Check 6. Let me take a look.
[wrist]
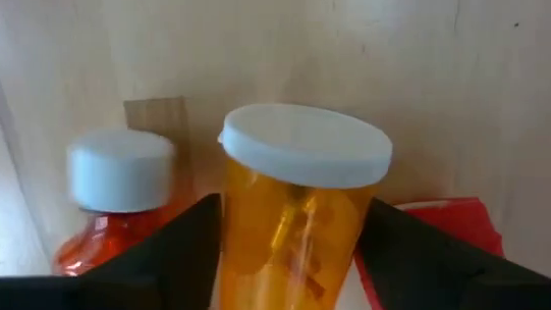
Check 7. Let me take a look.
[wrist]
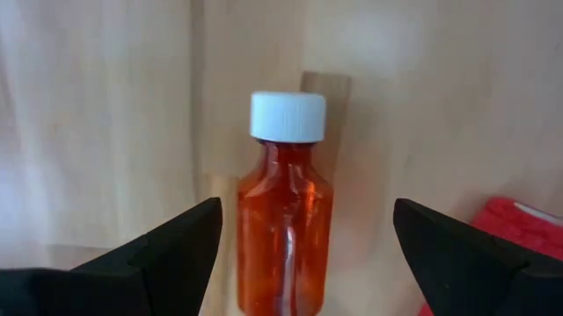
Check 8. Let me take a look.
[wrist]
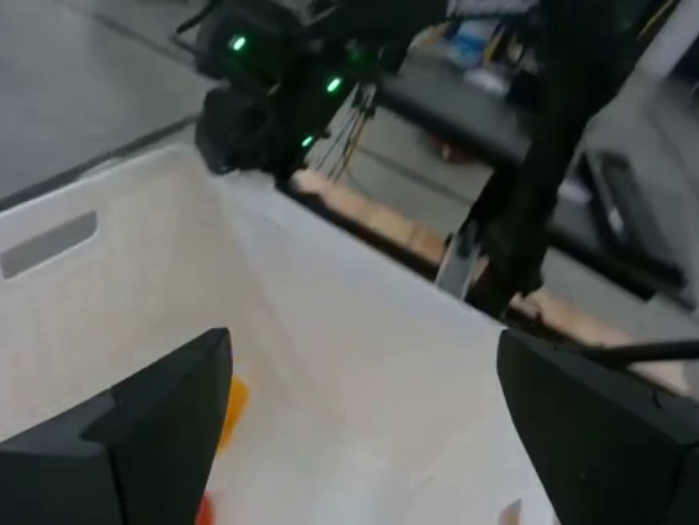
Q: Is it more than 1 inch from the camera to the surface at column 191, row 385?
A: Yep.
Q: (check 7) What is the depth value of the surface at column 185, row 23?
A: The surface at column 185, row 23 appears at a camera distance of 5 inches.
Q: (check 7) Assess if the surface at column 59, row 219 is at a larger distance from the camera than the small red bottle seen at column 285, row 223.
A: Yep.
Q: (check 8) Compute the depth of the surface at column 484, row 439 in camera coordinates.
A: Looking through the camera, the surface at column 484, row 439 is about 15 inches away.
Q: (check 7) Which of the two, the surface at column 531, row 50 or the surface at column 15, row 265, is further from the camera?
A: Between the surface at column 531, row 50 and the surface at column 15, row 265, the more distant from the lens is the surface at column 15, row 265.
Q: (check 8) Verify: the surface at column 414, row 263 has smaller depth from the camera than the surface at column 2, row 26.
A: Yep.
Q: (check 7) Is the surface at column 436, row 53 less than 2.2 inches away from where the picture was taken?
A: Nope.
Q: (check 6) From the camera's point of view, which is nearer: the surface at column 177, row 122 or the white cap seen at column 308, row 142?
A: Of the surface at column 177, row 122 and the white cap seen at column 308, row 142, the camera is closer to the white cap seen at column 308, row 142.
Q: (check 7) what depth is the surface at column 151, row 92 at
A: Measured from the camera, the surface at column 151, row 92 is 5 inches away.
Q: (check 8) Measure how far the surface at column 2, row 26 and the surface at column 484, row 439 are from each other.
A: The surface at column 2, row 26 and the surface at column 484, row 439 are 136 inches apart.
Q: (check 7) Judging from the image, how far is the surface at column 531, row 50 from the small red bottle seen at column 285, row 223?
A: The Euclidean distance from the surface at column 531, row 50 to the small red bottle seen at column 285, row 223 measures 5 inches.
